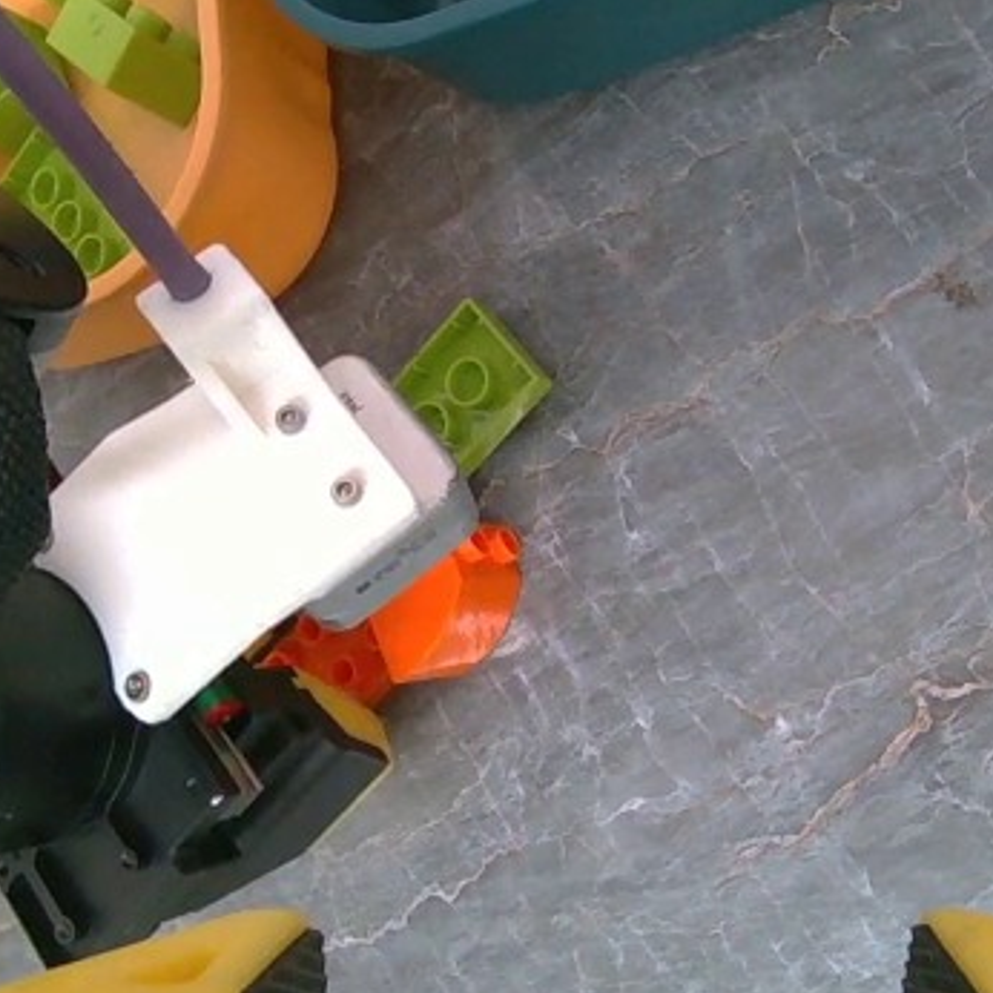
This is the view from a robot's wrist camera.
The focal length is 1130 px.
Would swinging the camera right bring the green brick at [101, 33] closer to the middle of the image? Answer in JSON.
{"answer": "no"}
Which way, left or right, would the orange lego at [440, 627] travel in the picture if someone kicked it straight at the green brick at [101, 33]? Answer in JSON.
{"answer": "left"}
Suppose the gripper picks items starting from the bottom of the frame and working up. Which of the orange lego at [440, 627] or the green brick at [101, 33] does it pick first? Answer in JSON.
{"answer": "the orange lego"}
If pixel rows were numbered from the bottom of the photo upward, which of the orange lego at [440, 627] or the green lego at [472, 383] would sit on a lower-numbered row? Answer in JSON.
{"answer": "the orange lego"}
